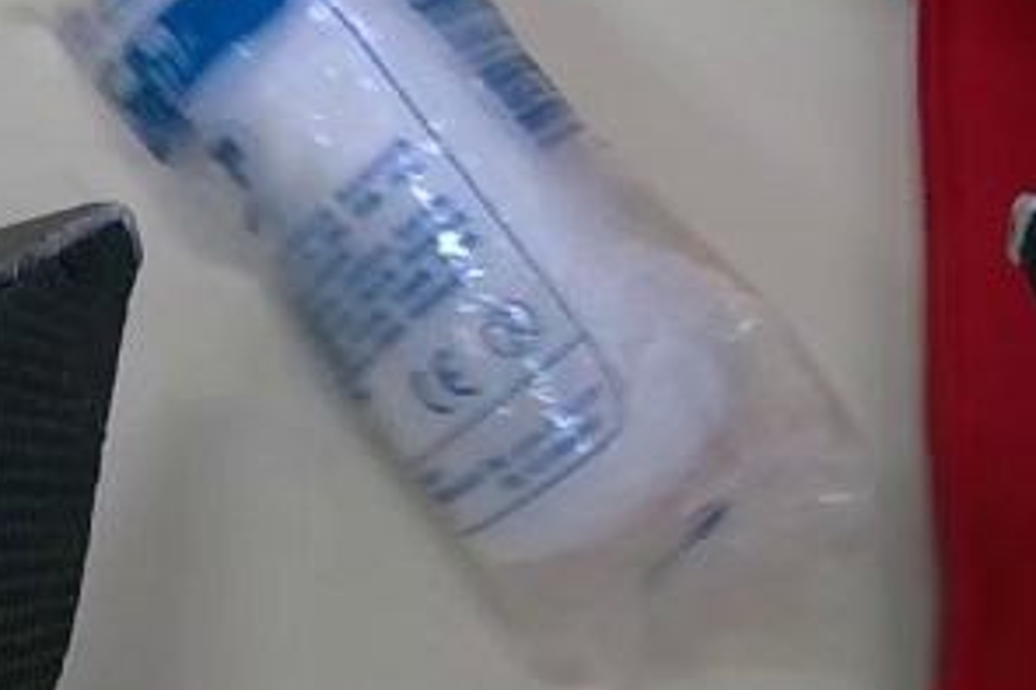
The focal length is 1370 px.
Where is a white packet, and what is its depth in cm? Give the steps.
Position in the image: (617, 429)
Opposite edges: (326, 359), (603, 150)
Size in pixels = √((603 - 326)² + (359 - 150)²) = 347 px
True size ≈ 3.4 cm
Depth = focal length · true size / size in pixels = 1370 · 3.4 / 347 = 13.4 cm
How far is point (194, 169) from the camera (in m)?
0.136
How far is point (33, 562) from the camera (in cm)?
7.9
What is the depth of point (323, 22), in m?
0.134
